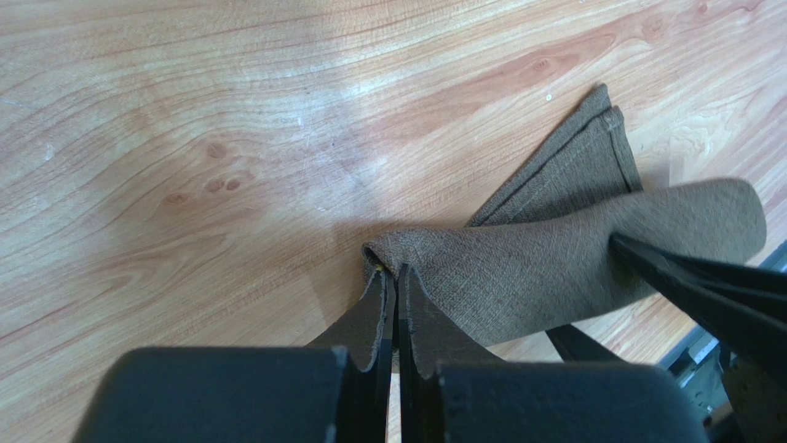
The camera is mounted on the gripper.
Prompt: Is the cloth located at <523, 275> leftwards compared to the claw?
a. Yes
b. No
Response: b

